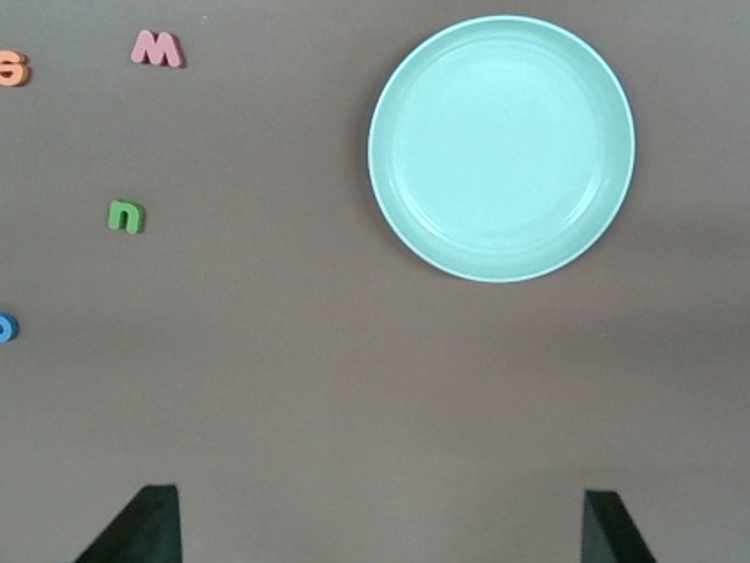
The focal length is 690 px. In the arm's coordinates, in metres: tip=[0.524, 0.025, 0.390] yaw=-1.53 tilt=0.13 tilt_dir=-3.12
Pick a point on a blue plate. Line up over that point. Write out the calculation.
Blue plate: pixel (501, 133)
Spot straight below the gripper: (414, 210)
Gap right in the picture: about 0.067 m
Gap up in the picture: about 0.058 m
Picture right, in the arm's axes = (cos(yaw), sin(yaw)) = (cos(-1.53), sin(-1.53)) = (0.041, -0.999)
Picture up, in the arm's axes = (-sin(yaw), cos(yaw)) = (0.999, 0.041)
Move = gap right * picture right + gap up * picture up = 0.067 * (0.041, -0.999) + 0.058 * (0.999, 0.041) = (0.061, -0.065) m
Target = tip + move = (0.524, 0.025) + (0.061, -0.065) = (0.585, -0.040) m
Length of the move = sqrt(0.061^2 + (-0.065)^2) = 0.089 m
Lined up before the move (within 0.02 m)? 0.089 >= 0.02, so no
